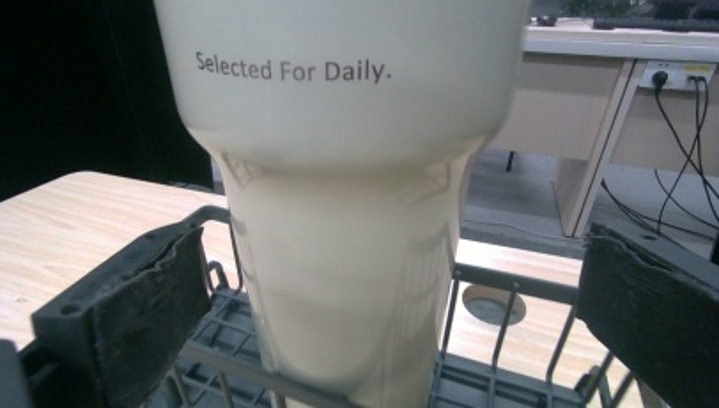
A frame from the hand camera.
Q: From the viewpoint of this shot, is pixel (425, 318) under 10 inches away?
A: yes
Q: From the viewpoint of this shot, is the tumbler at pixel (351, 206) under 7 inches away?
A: yes
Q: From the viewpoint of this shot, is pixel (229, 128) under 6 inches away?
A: yes
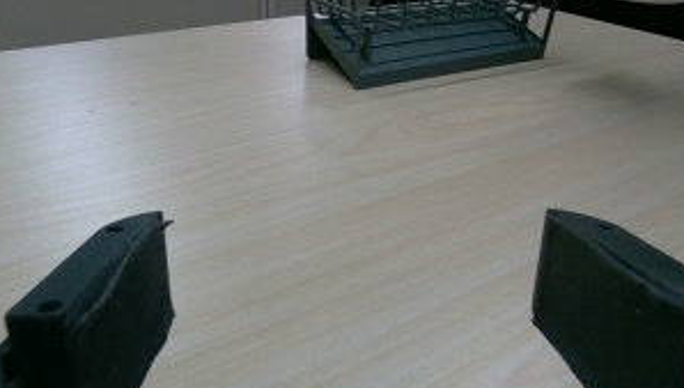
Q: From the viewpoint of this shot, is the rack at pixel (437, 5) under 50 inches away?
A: yes
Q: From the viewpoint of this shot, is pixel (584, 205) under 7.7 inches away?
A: no
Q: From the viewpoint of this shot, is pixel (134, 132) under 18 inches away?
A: yes
